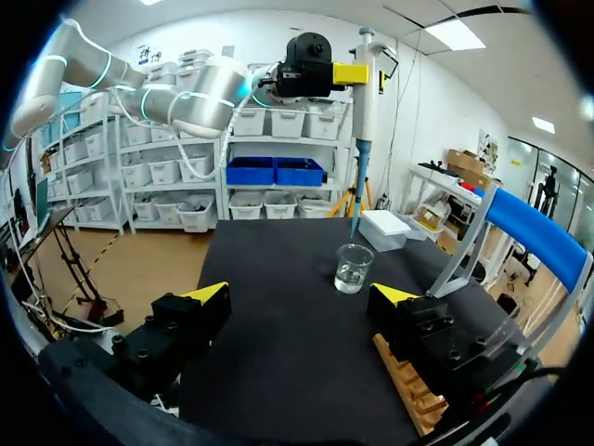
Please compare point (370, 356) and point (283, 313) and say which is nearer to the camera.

point (370, 356)

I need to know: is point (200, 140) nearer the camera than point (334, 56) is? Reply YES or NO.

YES

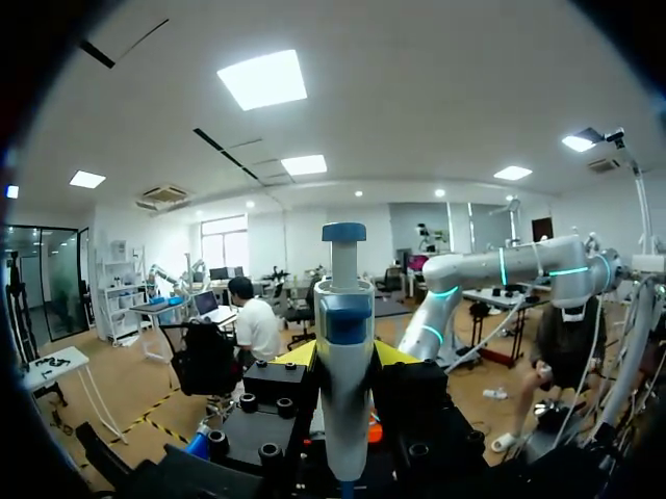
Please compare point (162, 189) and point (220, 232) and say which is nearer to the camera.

point (162, 189)

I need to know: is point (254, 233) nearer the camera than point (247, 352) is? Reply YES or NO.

NO

